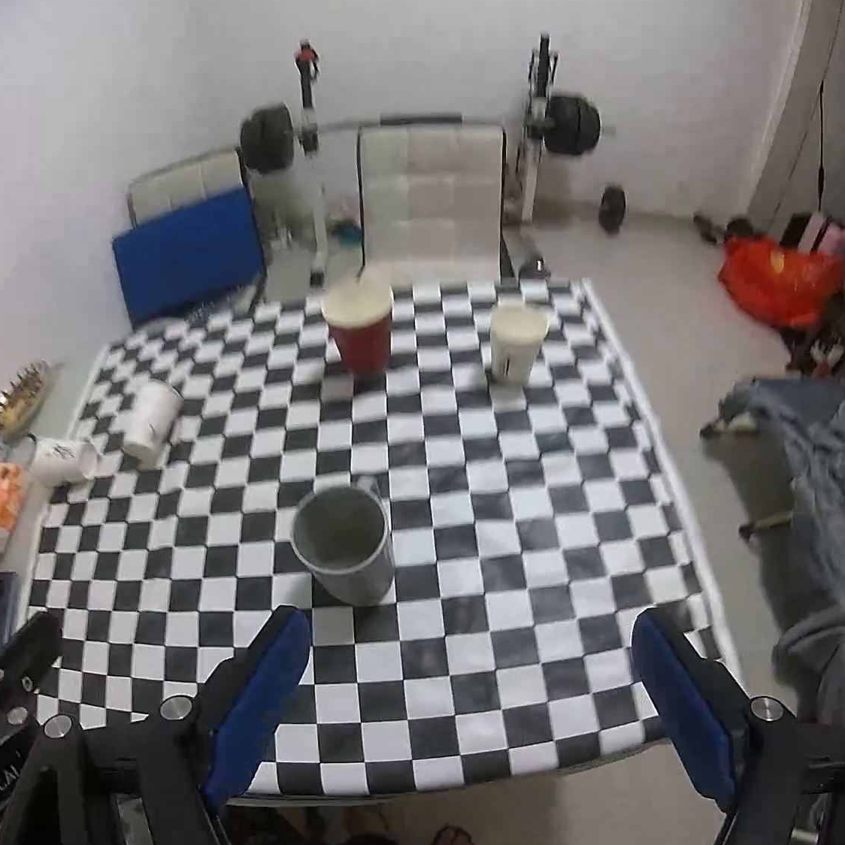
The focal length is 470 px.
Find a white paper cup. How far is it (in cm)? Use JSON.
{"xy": [516, 328], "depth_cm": 55.4}
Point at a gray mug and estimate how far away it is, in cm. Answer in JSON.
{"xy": [341, 524], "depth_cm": 42.7}
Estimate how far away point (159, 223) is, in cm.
98.1
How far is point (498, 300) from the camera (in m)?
0.713
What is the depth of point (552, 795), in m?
0.958
